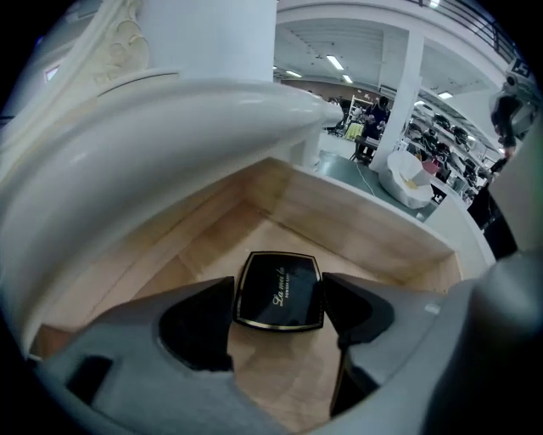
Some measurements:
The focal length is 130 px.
Query: Kindly provide the distance between the open drawer at x=372, y=229 and the black compact at x=280, y=289. Tell me briefly.
Result: Looks like 100 millimeters.
Query: Guess how far the spot at pixel x=239, y=271 is from the lens. Tell me briefly.
Result: 129 millimeters, roughly.
Query: Please give distance of the spot at pixel x=332, y=264 from the spot at pixel x=208, y=229. Tell me briefly.
Result: About 162 millimeters.
Query: Is it the open drawer at x=372, y=229 or the spot at pixel x=208, y=229 that's closer to the camera? Answer in a sentence.
Result: The open drawer at x=372, y=229 is nearer.
